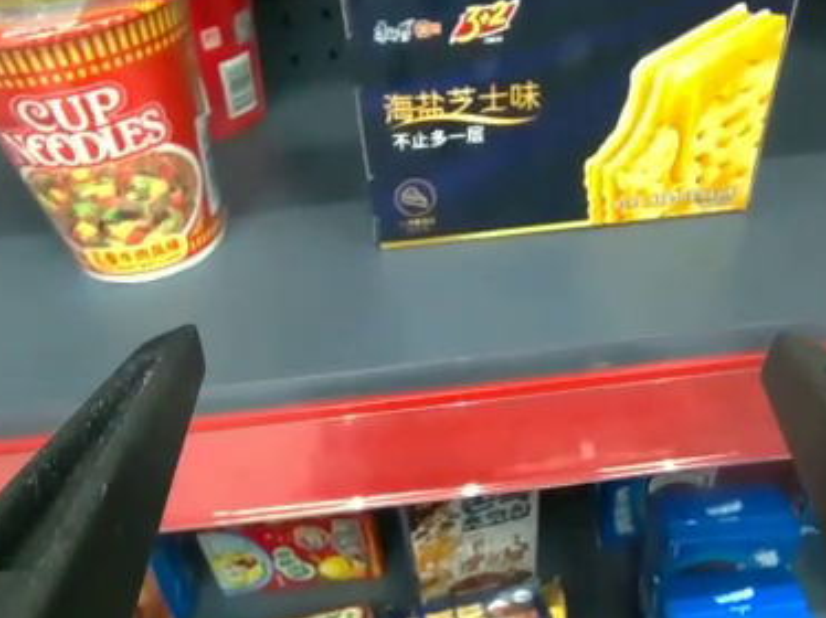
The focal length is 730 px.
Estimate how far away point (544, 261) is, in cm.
29.2
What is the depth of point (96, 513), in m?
0.087
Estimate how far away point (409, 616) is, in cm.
45.1
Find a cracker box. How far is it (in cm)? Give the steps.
Pixel: (566, 107)
Edges: (361, 119), (767, 119)
Size in the image = 767 − 361 = 406 px
Real size ≈ 16.1 cm
Depth = focal length × real size / size in the image = 730 × 16.1 / 406 = 28.9 cm
